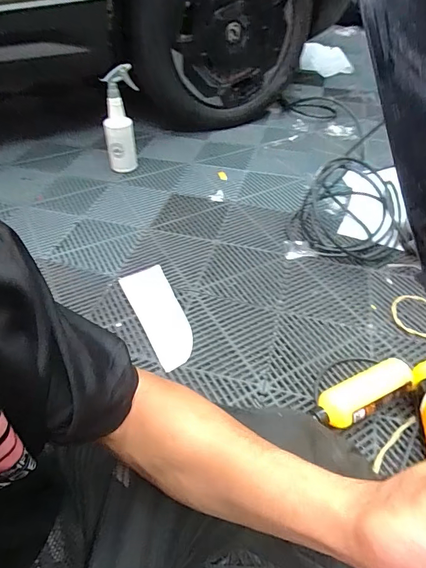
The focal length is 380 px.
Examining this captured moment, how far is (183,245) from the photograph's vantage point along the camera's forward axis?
991 millimetres

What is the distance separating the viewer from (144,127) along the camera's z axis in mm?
1464

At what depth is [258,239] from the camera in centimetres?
101.1

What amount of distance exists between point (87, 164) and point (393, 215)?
1017 mm

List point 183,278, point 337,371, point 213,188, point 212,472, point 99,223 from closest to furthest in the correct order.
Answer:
1. point 212,472
2. point 337,371
3. point 183,278
4. point 99,223
5. point 213,188

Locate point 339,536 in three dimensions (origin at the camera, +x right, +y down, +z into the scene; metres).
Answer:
(0.072, 0.144, 0.215)

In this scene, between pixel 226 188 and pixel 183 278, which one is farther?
pixel 226 188

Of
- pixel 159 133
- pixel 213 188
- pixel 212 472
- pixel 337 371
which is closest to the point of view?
pixel 212 472

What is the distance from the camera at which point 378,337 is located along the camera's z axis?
0.785 meters

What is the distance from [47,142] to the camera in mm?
1397

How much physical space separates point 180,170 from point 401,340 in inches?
34.27

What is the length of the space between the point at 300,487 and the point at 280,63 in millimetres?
1605

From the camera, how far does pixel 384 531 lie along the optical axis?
18.4 cm

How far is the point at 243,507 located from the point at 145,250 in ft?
2.581

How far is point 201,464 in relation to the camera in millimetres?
287

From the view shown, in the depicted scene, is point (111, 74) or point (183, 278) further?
point (111, 74)

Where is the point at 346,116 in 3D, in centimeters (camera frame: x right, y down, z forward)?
(56.3, -70.9, 159.2)

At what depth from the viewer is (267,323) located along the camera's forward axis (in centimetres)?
81.4

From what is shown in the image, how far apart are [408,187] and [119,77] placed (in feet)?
3.850

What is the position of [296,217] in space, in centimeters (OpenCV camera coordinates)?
(24.1, -19.3, 108.9)

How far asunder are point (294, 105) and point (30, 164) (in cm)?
110.2

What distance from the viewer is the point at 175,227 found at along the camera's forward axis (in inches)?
41.47

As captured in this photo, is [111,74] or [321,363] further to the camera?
[111,74]
